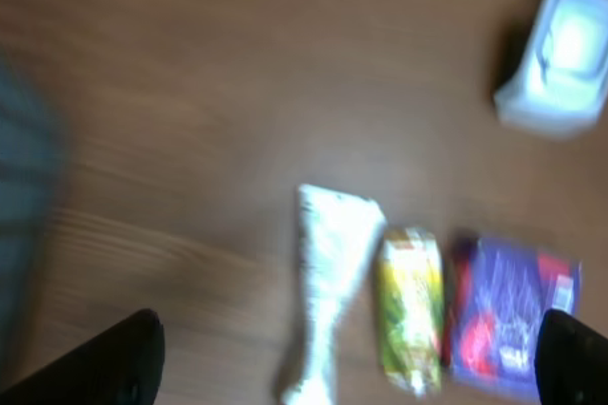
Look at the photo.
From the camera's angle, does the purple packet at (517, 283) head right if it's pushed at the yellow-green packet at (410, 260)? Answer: no
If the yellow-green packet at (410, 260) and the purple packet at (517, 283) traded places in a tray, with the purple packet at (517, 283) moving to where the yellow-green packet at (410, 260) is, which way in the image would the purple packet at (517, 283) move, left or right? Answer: left
